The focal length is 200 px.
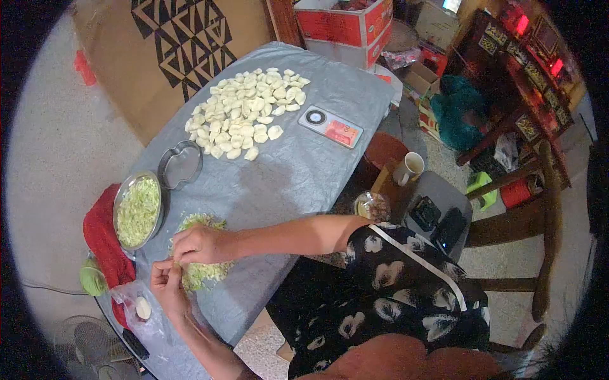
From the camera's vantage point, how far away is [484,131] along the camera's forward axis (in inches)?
47.55

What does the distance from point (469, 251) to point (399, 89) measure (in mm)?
1333

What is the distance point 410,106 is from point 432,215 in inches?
52.36

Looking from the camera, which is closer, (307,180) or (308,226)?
(308,226)

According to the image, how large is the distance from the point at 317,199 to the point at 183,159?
0.386m

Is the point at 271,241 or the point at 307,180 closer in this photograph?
the point at 271,241

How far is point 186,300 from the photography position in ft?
0.914

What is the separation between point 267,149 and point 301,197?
0.495 ft

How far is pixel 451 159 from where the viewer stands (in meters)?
1.288

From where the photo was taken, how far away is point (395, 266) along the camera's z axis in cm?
24.0

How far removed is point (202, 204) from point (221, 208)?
0.175 ft

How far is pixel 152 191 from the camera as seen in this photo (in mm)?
395

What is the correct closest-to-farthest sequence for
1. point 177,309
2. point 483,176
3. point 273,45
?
point 177,309 < point 273,45 < point 483,176

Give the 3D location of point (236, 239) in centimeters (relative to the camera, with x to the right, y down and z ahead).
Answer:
(-11.9, 8.8, 31.6)

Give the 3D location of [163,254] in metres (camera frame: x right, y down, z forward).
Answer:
(-0.347, 0.162, 0.367)

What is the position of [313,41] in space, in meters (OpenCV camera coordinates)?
(0.049, -0.776, 0.812)

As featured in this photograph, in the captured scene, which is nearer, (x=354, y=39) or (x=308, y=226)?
(x=308, y=226)

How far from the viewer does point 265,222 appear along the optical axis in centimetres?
40.5

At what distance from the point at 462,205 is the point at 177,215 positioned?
0.843m

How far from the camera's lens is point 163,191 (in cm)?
41.8

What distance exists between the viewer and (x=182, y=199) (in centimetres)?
41.7

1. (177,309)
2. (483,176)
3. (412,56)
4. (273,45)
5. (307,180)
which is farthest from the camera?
(483,176)

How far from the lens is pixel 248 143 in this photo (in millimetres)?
468
